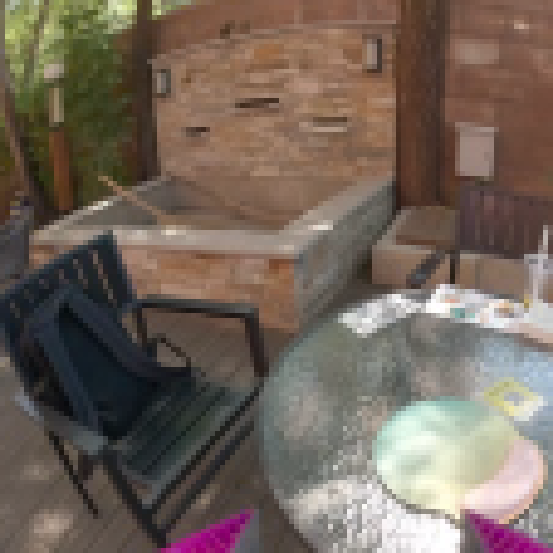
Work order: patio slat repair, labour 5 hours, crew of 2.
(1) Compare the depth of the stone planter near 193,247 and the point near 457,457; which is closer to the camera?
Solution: point near 457,457
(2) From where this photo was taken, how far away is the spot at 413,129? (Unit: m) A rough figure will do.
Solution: 3.2
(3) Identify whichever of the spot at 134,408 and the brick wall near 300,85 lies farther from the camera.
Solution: brick wall near 300,85
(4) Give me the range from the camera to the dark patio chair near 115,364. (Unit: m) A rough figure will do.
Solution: 1.1
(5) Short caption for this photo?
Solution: Patio with a glass table and stone basin
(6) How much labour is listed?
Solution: 5 hours
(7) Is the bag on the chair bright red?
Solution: No, it's dark, nearly black.
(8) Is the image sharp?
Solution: No, the whole image is blurry and low in detail.
